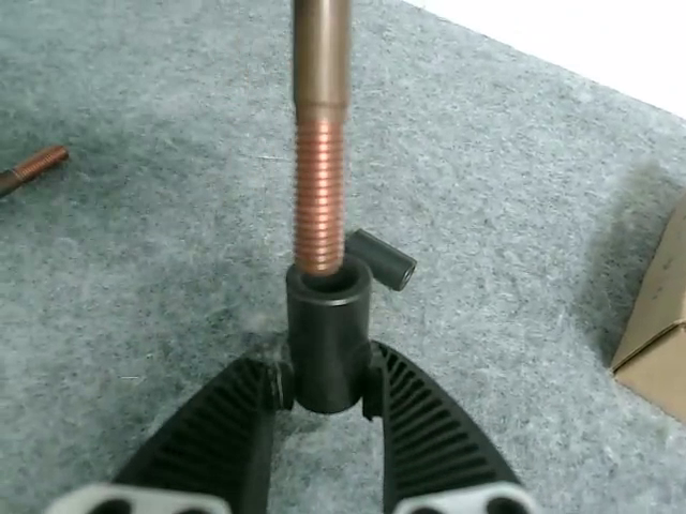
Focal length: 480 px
The vertical direction in the picture that takes the loose black sleeve @ <385, 259> to the upright black sleeve @ <327, 337> is down.
Camera depth of the upright black sleeve @ <327, 337> relative to the loose black sleeve @ <385, 259>: closer.
